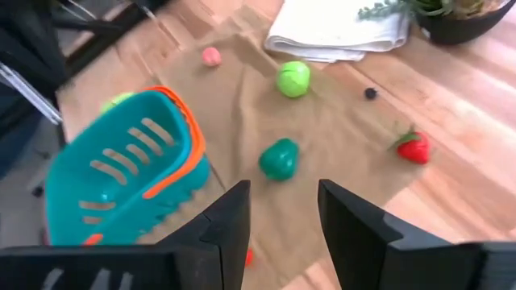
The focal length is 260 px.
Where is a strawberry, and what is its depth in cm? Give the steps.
Position in the image: (413, 144)
Opposite edges: (408, 159), (421, 132)
Apparent size = sqrt((421 - 408)^2 + (159 - 132)^2) = 30 px
True size ≈ 3.2 cm
Distance = focal length * true size / apparent size = 260 * 3.2 / 30 = 27.7 cm
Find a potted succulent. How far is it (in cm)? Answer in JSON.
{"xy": [454, 20], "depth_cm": 29.6}
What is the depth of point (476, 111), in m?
0.303
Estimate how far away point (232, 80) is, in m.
0.456
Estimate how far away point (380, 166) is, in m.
0.315
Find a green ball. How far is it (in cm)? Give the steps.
Position in the image: (293, 81)
Opposite edges: (293, 61), (293, 97)
Apparent size = 97 - 61 = 36 px
True size ≈ 5.3 cm
Distance = focal length * true size / apparent size = 260 * 5.3 / 36 = 38.3 cm
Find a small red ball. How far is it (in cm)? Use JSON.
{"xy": [212, 59], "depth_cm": 47.0}
